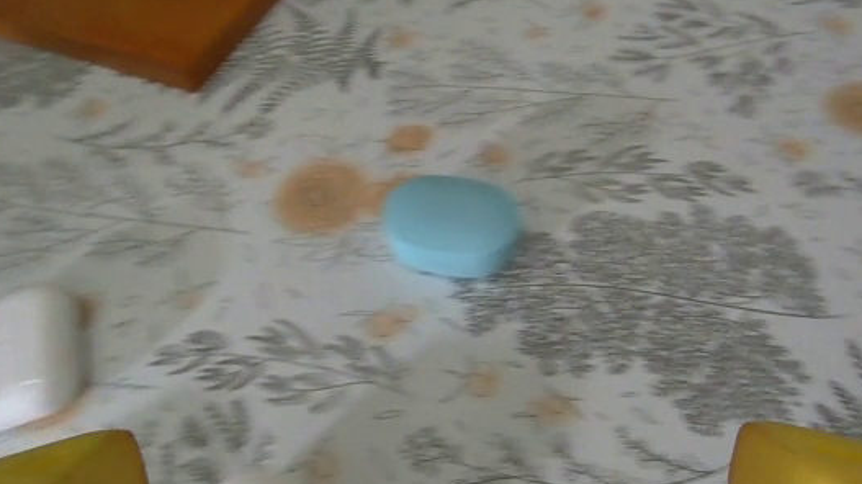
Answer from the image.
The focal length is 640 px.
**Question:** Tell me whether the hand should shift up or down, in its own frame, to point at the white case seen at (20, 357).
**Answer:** down

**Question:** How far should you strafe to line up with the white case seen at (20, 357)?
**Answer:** left by 16.0 cm

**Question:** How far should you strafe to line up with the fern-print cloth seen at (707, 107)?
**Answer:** right by 14.7 cm

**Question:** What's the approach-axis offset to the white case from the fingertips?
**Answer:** 13.2 cm

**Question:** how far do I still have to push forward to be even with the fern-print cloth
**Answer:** 25.7 cm

